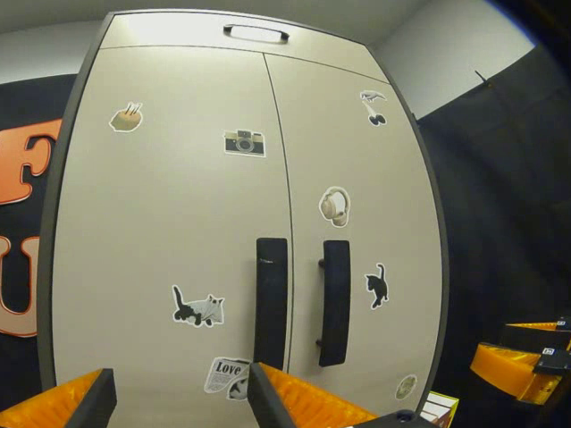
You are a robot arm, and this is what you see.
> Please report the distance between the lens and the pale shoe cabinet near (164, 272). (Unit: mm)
280 mm
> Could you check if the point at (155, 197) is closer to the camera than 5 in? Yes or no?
no
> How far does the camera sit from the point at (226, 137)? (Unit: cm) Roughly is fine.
36 cm
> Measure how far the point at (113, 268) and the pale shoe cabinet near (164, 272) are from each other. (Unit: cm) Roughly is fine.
6 cm
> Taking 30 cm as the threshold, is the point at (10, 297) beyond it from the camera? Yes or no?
yes
